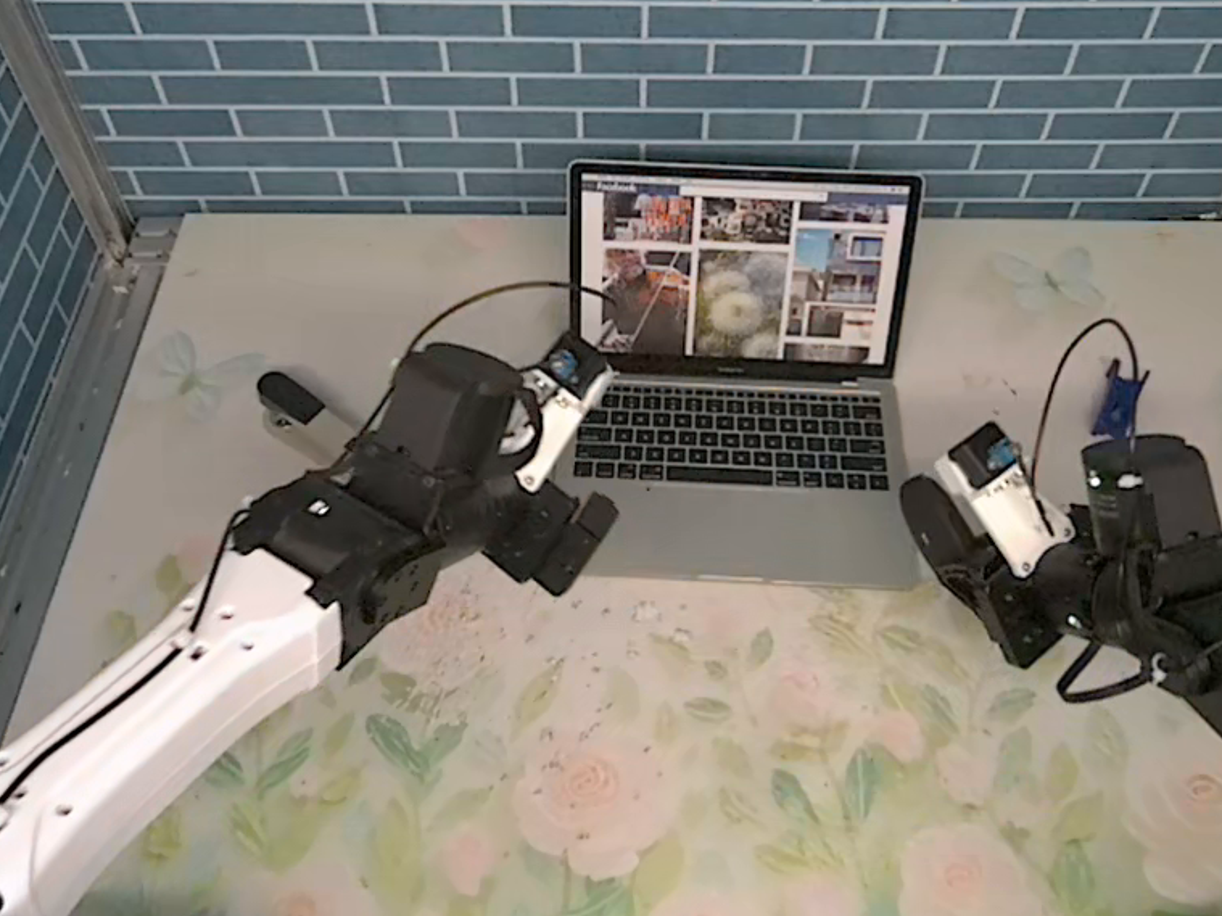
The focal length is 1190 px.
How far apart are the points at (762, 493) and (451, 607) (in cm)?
27.9
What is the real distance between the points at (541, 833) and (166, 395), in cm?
53.5
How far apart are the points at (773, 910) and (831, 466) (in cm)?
36.7
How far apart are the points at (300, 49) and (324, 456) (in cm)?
38.4
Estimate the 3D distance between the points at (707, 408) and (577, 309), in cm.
14.9
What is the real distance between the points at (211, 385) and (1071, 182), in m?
0.88
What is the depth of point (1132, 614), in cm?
63.7
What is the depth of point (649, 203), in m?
1.03
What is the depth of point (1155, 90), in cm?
114.0
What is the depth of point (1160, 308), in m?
1.19
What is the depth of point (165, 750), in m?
0.47
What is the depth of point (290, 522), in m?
0.57
